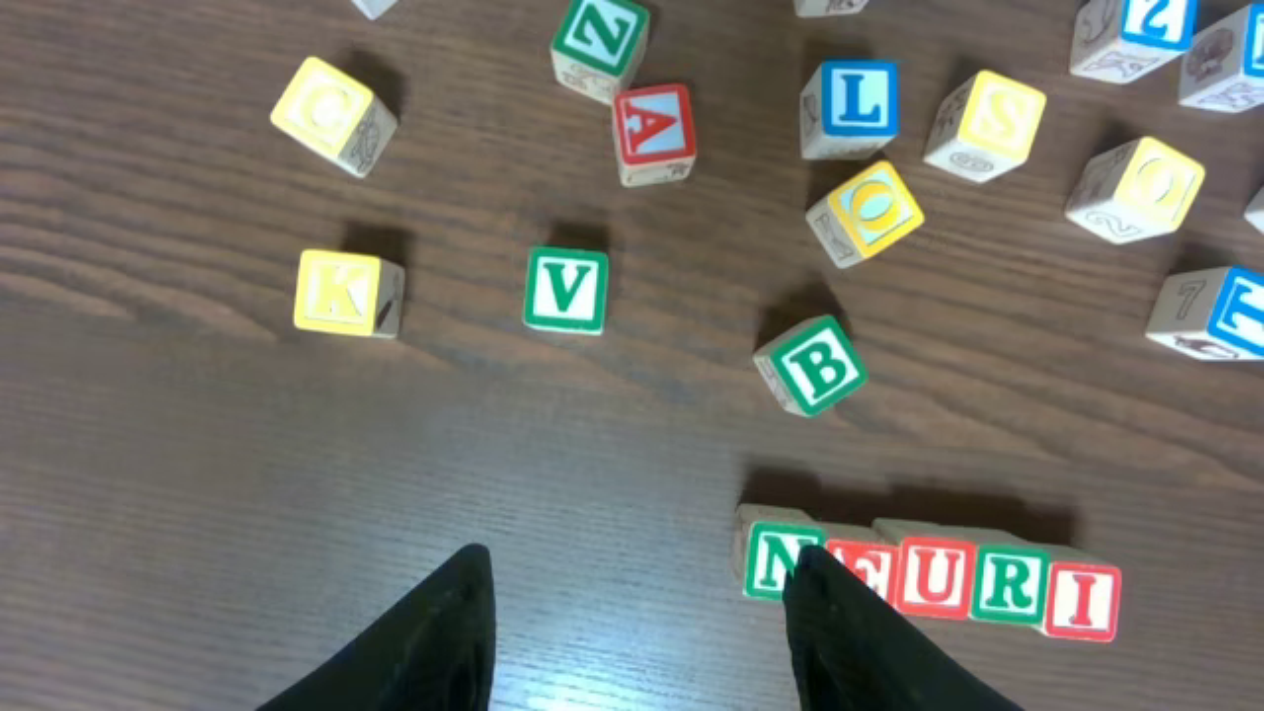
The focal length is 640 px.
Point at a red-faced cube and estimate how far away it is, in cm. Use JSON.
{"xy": [656, 147], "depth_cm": 24.6}
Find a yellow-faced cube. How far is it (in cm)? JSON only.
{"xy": [348, 299], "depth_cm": 24.1}
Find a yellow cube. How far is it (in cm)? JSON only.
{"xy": [1138, 186], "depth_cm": 25.4}
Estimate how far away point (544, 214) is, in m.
0.27
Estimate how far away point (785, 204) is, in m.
0.28
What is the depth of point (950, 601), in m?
0.25
